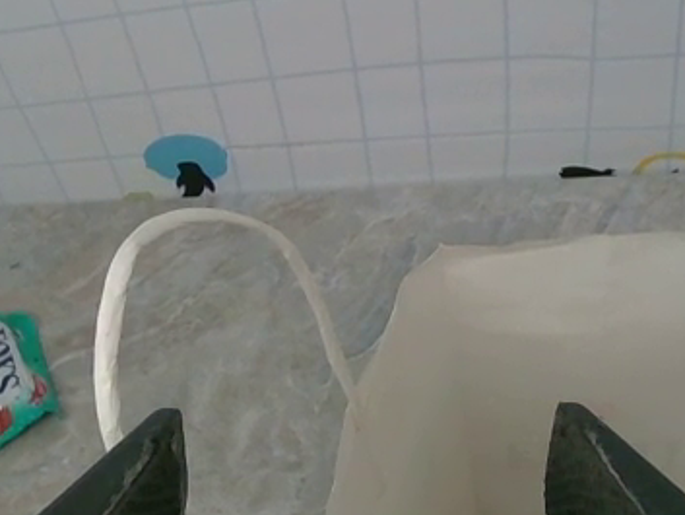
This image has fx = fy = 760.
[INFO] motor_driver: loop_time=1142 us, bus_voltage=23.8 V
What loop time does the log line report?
The log line reports a loop time of 1142 us.
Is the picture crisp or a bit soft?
A bit soft and grainy.
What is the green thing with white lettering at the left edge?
It is a small green packet, seen only in part.
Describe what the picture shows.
A pale bag with a looped handle lies on a grey marbled surface in front of a white tiled-pattern wall, with a green packet at the left and two dark gripper fingers at the bottom.
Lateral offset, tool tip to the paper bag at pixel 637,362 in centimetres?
right 10.2cm
